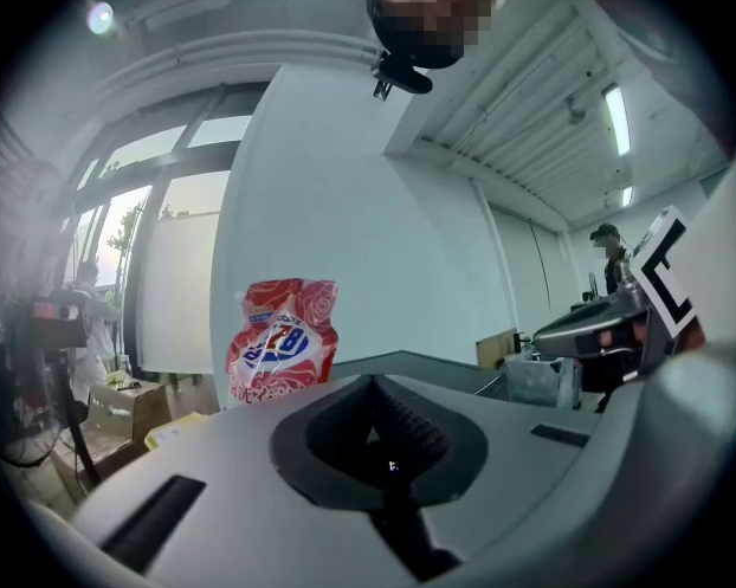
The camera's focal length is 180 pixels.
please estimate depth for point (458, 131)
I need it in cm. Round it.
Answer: 140 cm.
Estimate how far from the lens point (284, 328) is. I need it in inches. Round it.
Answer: 13 in.
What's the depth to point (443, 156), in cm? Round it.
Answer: 157 cm.
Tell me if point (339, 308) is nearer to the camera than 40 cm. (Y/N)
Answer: N.
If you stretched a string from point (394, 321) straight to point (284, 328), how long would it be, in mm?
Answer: 955 mm.
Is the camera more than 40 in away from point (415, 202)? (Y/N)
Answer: Y.
